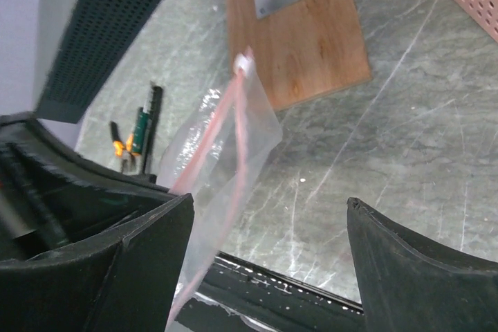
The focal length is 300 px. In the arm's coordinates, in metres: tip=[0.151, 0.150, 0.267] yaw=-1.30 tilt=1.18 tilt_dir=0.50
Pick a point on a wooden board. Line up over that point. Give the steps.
Wooden board: at (305, 41)
Spot straight below the gripper: (376, 225)
Gap right in the image ≈ -0.082 m
Gap up in the image ≈ 0.277 m
Image right, in the arm's axes = (cos(yaw), sin(yaw)) = (cos(-1.30), sin(-1.30)) = (0.267, -0.964)
Image up, in the arm's axes = (-sin(yaw), cos(yaw)) = (0.964, 0.267)
Move = gap right · image right + gap up · image up = -0.082 · (0.267, -0.964) + 0.277 · (0.964, 0.267) = (0.245, 0.153) m
New position = tip + move = (0.151, 0.150) + (0.245, 0.153) = (0.396, 0.303) m
Length of the move = √(0.245² + 0.153²) = 0.289 m
Lined up before the move (within 0.02 m)? 0.289 ≥ 0.02, so no
